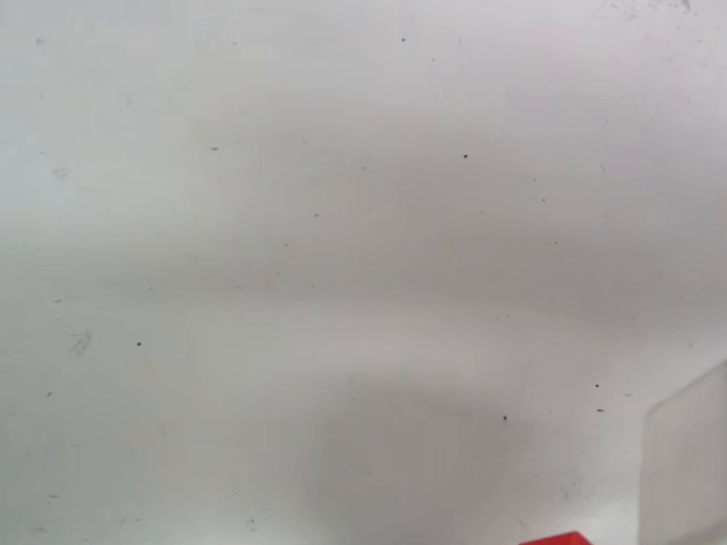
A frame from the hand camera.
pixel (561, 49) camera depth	38.9 cm
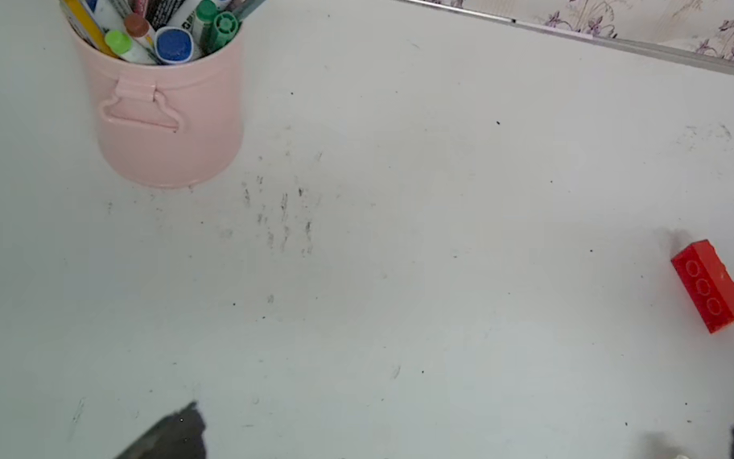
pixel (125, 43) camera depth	29.0 cm
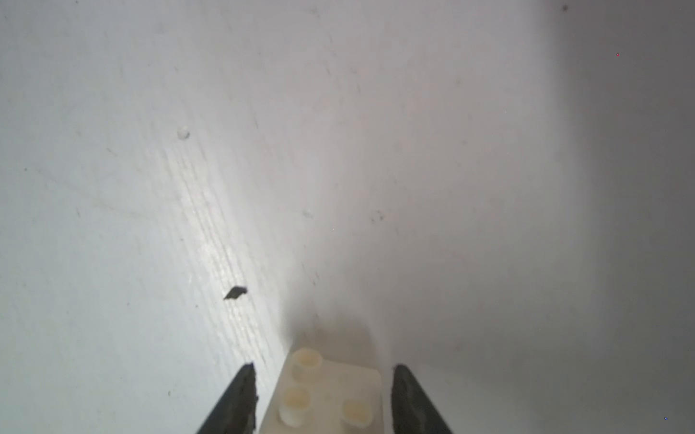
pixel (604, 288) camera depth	10.2 cm
